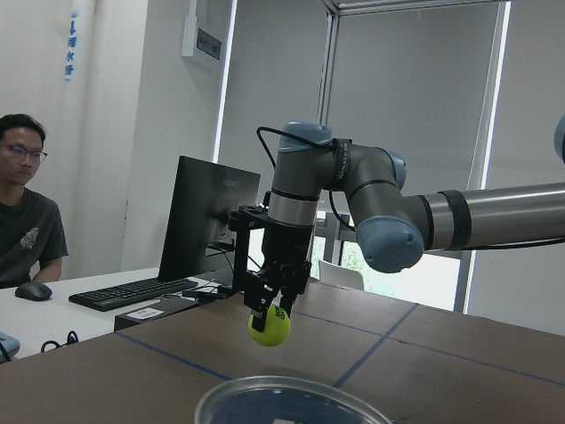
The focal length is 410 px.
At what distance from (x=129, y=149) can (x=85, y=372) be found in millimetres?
1867

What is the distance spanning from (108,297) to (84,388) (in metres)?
0.713

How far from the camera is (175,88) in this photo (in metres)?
2.515

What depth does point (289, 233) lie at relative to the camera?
0.618 meters

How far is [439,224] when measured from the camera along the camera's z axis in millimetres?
552

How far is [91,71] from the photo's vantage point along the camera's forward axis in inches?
94.19

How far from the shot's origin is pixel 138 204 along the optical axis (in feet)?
7.699

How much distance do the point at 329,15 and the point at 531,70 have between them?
1.407 meters

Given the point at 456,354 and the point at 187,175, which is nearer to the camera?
the point at 456,354

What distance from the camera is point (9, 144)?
1520 mm

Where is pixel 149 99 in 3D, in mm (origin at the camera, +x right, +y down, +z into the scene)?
(-751, -638, 2344)

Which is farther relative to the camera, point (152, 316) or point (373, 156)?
point (152, 316)

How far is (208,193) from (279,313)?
556mm

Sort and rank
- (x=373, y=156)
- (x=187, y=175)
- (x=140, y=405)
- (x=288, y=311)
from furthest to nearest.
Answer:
1. (x=187, y=175)
2. (x=288, y=311)
3. (x=373, y=156)
4. (x=140, y=405)

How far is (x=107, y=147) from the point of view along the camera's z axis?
7.685 ft

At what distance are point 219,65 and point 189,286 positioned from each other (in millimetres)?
1896

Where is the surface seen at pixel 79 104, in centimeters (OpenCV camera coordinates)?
(-116.2, -61.5, 236.7)

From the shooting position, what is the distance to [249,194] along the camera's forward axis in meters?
1.401

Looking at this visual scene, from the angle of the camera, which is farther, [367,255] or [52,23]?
[52,23]

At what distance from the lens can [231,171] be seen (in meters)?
1.247

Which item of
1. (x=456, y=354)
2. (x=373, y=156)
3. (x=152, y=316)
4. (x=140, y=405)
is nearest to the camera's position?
(x=140, y=405)

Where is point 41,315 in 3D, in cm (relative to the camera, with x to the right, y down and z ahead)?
(-61.2, 26.3, 104.3)

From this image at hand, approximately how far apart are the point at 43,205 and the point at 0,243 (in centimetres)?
22.5
